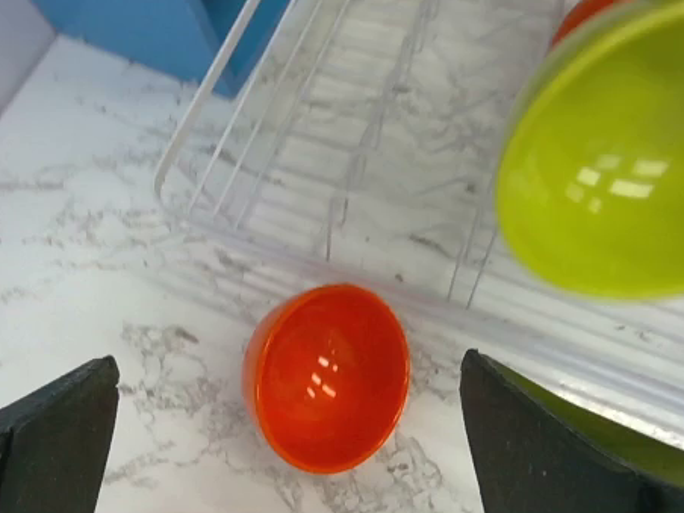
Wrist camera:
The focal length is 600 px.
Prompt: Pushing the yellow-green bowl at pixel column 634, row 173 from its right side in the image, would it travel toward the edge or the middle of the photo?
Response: the middle

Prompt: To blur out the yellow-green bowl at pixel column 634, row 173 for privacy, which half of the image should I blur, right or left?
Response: right

